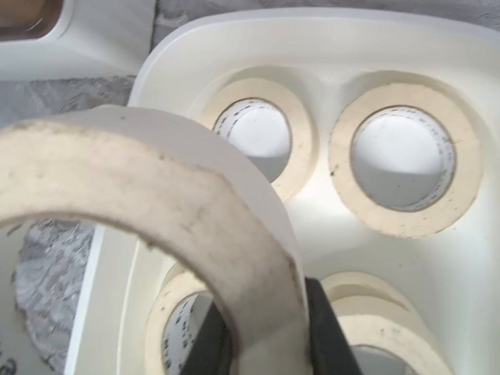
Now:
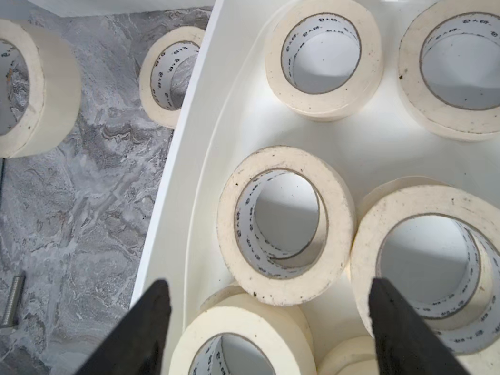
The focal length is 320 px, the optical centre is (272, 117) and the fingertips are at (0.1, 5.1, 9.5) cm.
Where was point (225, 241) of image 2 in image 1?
[153, 373]
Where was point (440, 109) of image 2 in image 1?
[371, 210]
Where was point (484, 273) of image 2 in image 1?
out of view
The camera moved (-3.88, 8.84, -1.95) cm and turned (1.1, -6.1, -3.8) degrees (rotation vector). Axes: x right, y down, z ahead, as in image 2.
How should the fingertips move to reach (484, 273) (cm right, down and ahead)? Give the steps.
In image 1: out of view, so can't triangulate
Depth by eye ~ 23.4 cm
Right of the camera ~ 15.6 cm
Down from the camera ~ 10.7 cm
Offset = (right, down, depth) - fingertips = (15.6, 10.7, 23.4) - (0.1, 5.1, 9.5) = (15.5, 5.6, 13.9) cm
Would closing now pinch that exact spot? no
